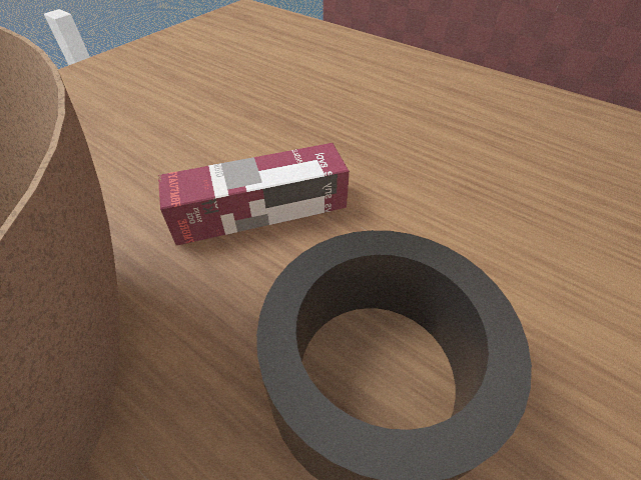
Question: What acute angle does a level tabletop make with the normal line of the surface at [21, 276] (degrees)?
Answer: approx. 5 degrees

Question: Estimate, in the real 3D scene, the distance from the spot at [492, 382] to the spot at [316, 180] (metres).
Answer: approx. 0.149 m

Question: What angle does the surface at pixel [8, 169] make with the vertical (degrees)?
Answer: approx. 16 degrees

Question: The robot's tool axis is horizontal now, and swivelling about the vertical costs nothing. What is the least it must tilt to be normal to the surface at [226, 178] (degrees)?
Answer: approx. 90 degrees

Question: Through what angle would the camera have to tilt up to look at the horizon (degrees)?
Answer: approx. 49 degrees

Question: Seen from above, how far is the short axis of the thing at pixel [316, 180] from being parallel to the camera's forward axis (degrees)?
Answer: approx. 18 degrees

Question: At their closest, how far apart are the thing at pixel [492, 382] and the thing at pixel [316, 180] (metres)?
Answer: approx. 0.062 m

